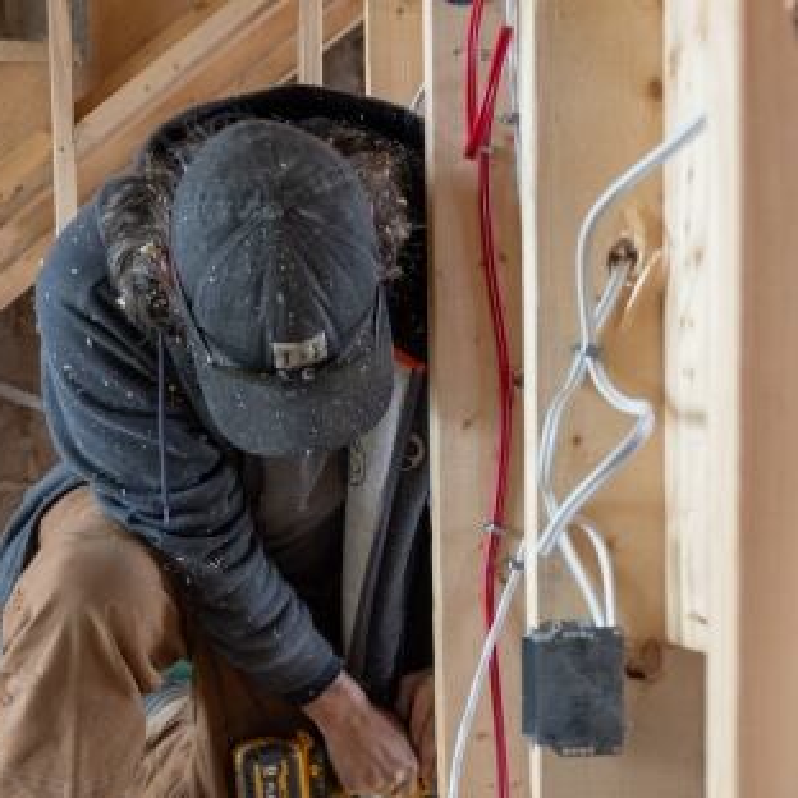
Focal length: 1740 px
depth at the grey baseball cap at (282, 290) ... 160 centimetres.
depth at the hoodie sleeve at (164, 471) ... 183 centimetres.
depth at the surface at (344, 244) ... 161 centimetres.
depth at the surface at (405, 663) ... 201 centimetres.
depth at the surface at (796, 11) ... 89 centimetres.
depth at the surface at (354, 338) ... 164 centimetres.
